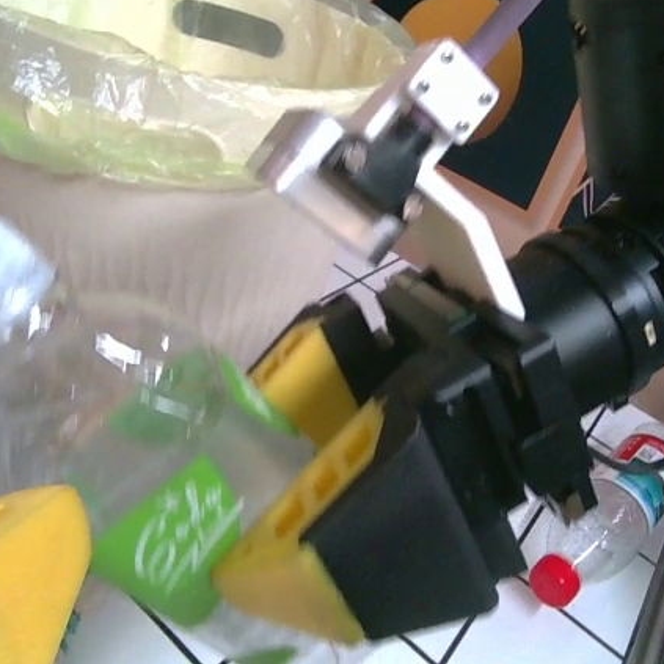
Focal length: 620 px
**Question:** I need to center on the bottle located at column 591, row 548. Shift left or right?
A. right
B. left
**Answer:** A

**Question:** how far is the bin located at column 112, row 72 in front of gripper along the direction its pointing
A. 203mm
B. 1212mm
C. 668mm
D. 368mm
**Answer:** A

**Question:** Lateral offset, tool tip to the bin?
A. right by 116mm
B. left by 116mm
**Answer:** B

**Question:** how far do I still have to push forward to be even with the bottle located at column 591, row 548
A. 250mm
B. 432mm
**Answer:** A

